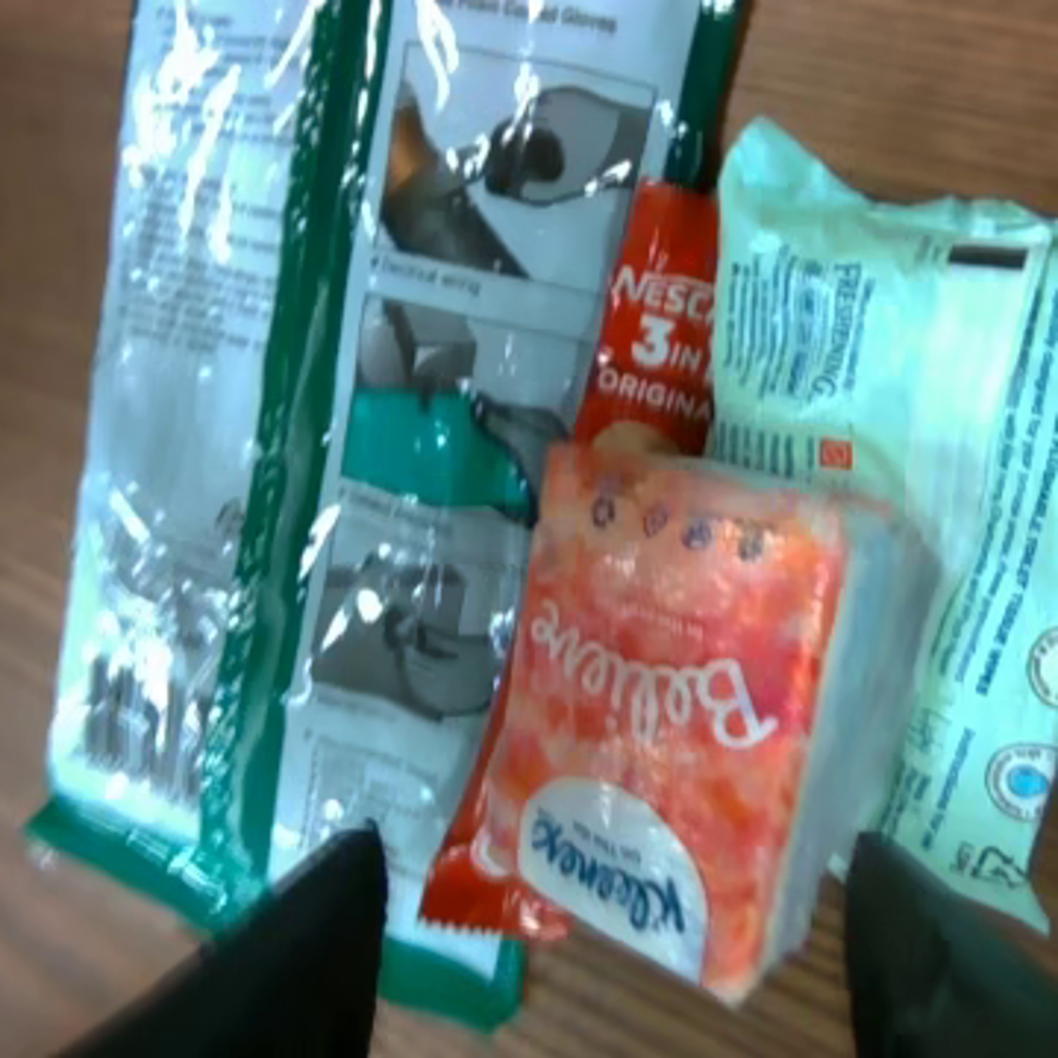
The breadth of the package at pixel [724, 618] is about 62 millimeters.
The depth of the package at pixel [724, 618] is 133 millimeters.
